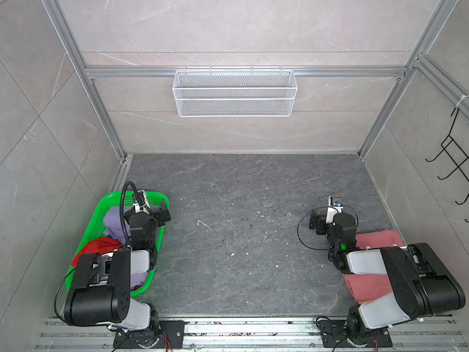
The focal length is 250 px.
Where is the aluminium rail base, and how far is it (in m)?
(62, 345), 0.742 m
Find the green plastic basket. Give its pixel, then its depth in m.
(95, 226), 0.901 m
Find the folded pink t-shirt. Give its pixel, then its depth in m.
(363, 287), 0.803 m
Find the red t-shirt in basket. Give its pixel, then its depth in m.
(97, 246), 0.821 m
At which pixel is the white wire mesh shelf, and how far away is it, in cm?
(252, 95), 89.9 cm
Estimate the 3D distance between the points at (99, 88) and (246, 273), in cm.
90.8
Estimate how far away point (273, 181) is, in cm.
112.6
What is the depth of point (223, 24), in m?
0.823
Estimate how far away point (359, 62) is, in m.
0.923
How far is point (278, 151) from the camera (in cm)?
126.7
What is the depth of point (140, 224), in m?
0.701
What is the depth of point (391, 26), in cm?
83.5
